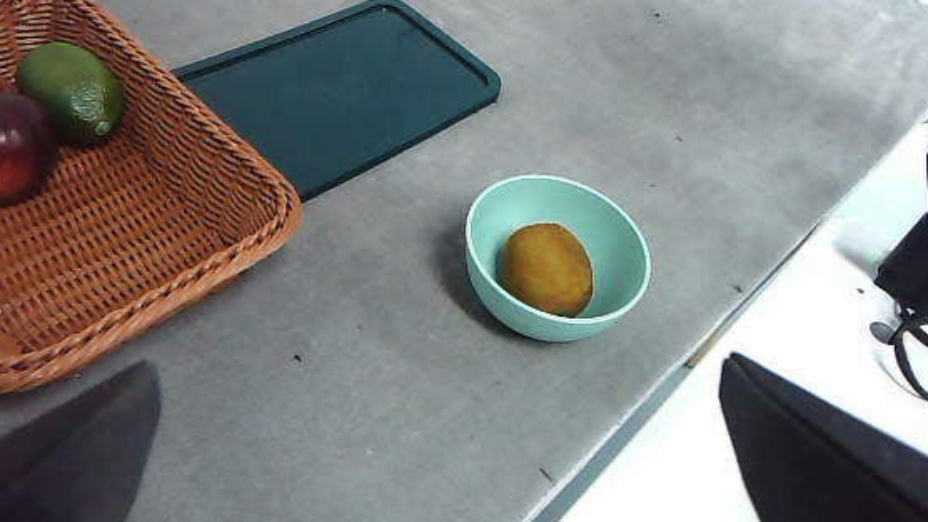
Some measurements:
Check whether the dark red fruit @ (2, 145) sits less than 70 cm away from the jaw tips. yes
does the green fruit @ (72, 90) fall within 27 cm of gripper tips no
